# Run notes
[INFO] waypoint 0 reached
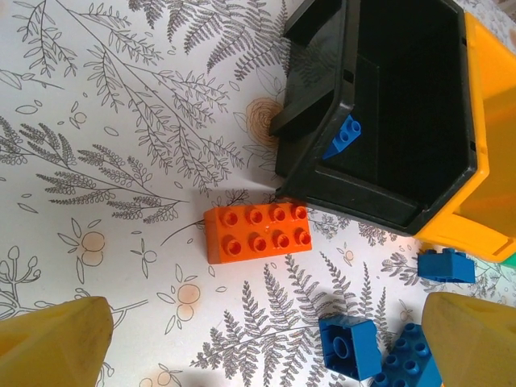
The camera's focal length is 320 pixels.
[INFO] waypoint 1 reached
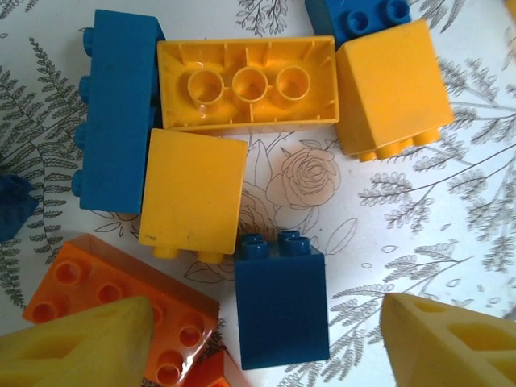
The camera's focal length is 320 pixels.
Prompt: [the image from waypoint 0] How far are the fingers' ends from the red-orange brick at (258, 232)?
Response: 9.2 cm

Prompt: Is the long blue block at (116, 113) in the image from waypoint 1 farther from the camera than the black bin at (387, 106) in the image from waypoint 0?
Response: no

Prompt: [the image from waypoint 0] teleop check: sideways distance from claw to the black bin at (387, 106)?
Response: right by 11.3 cm

